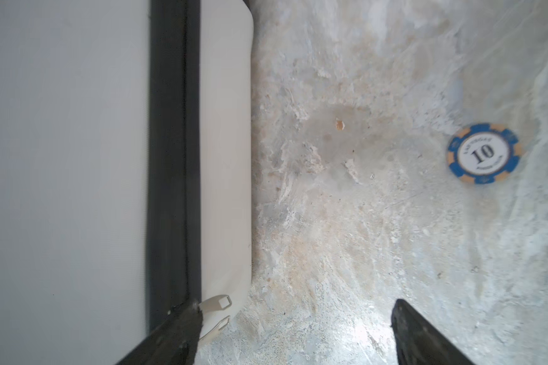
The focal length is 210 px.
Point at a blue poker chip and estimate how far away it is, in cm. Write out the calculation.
Position in the image: (485, 149)
Edges: (484, 123), (484, 183)
Size in pixels = 183 - 123 = 60 px
Physical size ~ 4.0 cm
Depth = focal length * physical size / size in pixels = 210 * 4.0 / 60 = 14.0 cm
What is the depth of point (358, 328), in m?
0.19
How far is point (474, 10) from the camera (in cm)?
15.6
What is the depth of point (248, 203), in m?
0.22
